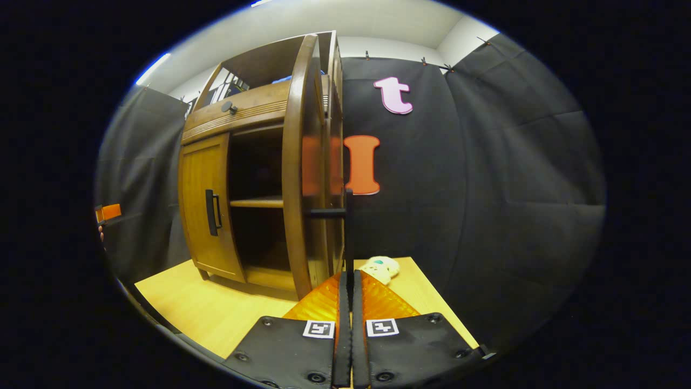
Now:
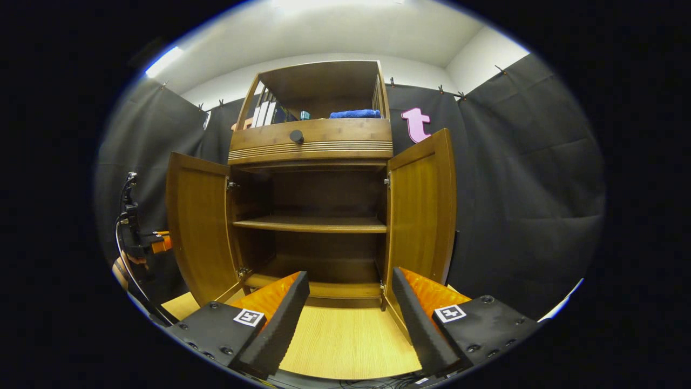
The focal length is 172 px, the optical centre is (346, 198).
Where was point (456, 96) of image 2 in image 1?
[443, 68]
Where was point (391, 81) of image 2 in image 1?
[365, 54]
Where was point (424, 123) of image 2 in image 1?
[402, 92]
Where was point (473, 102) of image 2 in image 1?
[461, 73]
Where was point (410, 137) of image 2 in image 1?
[384, 105]
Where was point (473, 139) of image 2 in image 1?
[462, 109]
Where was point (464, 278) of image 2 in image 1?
[455, 273]
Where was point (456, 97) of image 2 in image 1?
[443, 69]
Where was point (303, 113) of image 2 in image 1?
hidden
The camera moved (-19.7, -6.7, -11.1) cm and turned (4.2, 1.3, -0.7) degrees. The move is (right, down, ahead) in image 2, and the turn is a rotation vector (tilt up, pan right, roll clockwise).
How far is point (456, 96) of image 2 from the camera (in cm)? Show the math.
Same point in image 1: (443, 68)
Lens distortion: too large to triangulate
Depth by eye ≈ 95.3 cm
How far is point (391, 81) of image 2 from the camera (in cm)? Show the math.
Same point in image 1: (365, 54)
Lens distortion: too large to triangulate
Depth by eye ≈ 96.1 cm
